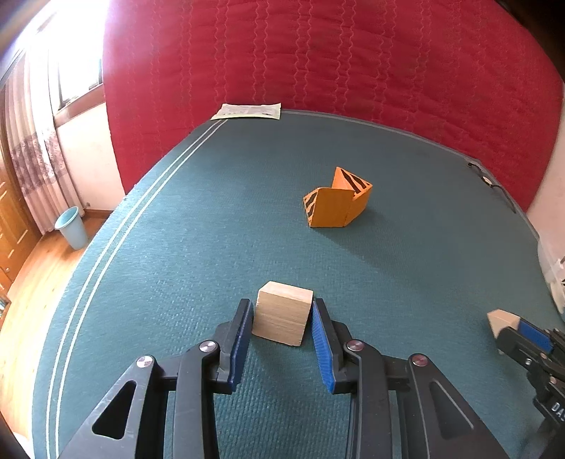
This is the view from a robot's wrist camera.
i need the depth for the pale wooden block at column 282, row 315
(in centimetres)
About 11.6 cm
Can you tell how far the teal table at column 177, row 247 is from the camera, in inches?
About 6.3 in
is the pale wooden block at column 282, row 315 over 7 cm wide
No
